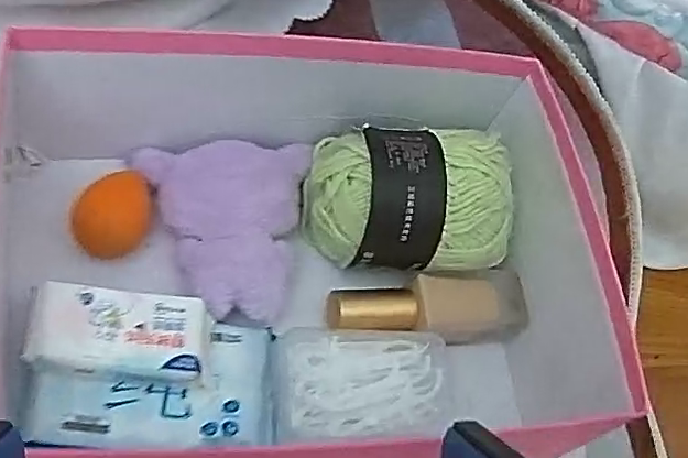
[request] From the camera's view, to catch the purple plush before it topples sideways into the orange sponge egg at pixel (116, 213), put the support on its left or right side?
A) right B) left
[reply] B
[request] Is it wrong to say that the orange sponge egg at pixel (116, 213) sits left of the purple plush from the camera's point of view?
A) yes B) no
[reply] B
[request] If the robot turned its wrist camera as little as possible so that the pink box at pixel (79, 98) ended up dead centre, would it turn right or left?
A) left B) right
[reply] A
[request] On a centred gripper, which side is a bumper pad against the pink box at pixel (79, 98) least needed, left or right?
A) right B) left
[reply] A
